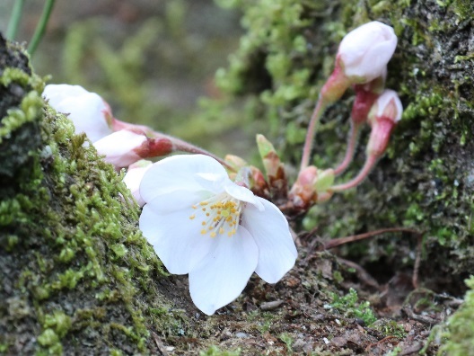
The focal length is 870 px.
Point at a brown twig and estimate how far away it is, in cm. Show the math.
Location: (379, 232)
Edge pixels: (323, 243), (420, 252)
Apparent span = sqrt((420 - 323)^2 + (252 - 243)^2) = 97 px
Actual span: about 2.2 cm
Depth = focal length * actual span / apparent span = 870 * 2.2 / 97 = 19.7 cm
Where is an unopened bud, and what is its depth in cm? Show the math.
Location: (131, 147)
Edge pixels: (96, 148), (173, 146)
Apparent span = sqrt((173 - 96)^2 + (148 - 146)^2) = 77 px
Actual span: about 1.6 cm
Depth = focal length * actual span / apparent span = 870 * 1.6 / 77 = 18.1 cm
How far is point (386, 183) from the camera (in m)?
0.213
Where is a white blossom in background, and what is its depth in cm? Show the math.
Location: (212, 228)
Edge pixels: (147, 171), (275, 282)
Apparent span = sqrt((275 - 147)^2 + (282 - 171)^2) = 169 px
Actual span: about 3.2 cm
Depth = focal length * actual span / apparent span = 870 * 3.2 / 169 = 16.5 cm
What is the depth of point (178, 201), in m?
0.166
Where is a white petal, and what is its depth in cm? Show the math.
Location: (223, 271)
Edge pixels: (198, 307), (250, 235)
Apparent span = sqrt((250 - 198)^2 + (307 - 235)^2) = 89 px
Actual span: about 1.7 cm
Depth = focal length * actual span / apparent span = 870 * 1.7 / 89 = 16.6 cm
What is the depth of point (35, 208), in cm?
14.4
